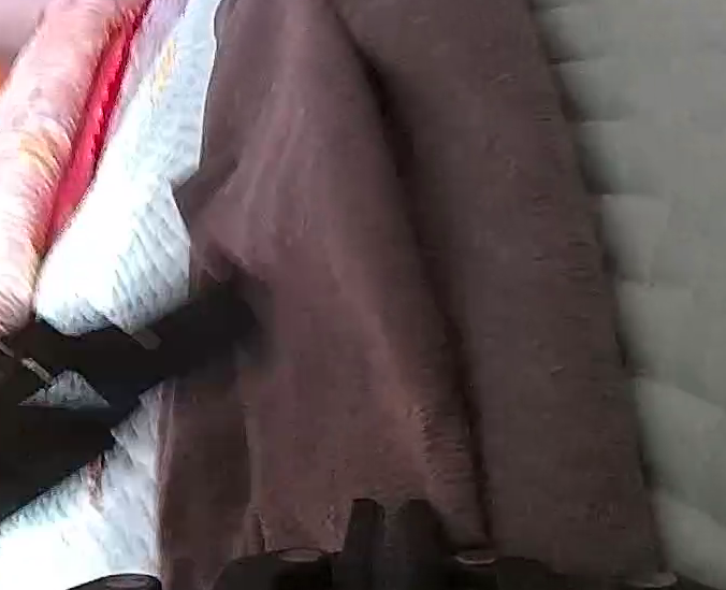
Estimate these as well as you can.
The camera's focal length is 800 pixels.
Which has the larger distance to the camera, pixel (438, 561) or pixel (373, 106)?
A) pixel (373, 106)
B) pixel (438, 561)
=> A) pixel (373, 106)
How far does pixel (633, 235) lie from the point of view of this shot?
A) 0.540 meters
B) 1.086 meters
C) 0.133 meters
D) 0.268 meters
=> C) 0.133 meters
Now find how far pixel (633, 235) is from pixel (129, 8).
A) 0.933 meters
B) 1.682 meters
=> B) 1.682 meters
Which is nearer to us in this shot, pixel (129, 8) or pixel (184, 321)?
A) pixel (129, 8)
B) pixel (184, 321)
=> B) pixel (184, 321)
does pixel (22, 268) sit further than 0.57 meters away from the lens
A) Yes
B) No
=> A) Yes
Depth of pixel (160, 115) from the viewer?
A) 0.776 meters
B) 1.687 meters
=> A) 0.776 meters
